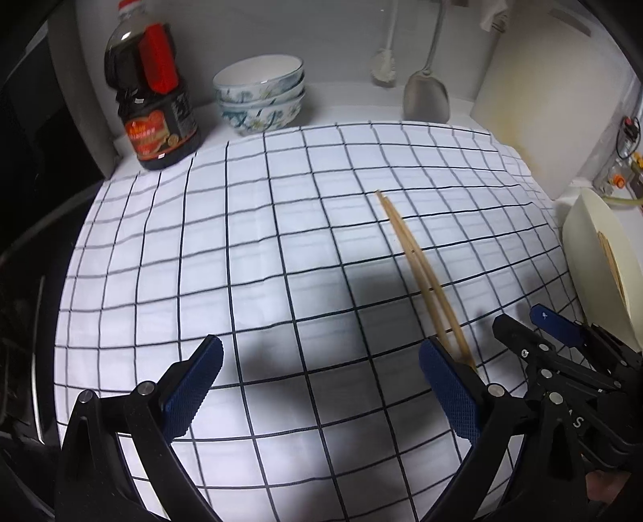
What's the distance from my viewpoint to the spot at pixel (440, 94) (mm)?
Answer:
It's roughly 286 millimeters from the lens.
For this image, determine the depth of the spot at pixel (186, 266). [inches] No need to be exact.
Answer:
It's about 8 inches away.
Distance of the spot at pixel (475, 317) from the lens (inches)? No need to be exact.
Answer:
I'd say 7 inches.
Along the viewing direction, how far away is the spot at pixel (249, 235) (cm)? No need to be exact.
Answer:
Somewhere near 21 centimeters.
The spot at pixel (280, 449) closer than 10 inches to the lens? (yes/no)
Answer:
Yes
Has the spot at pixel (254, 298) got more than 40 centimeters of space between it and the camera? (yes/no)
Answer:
No
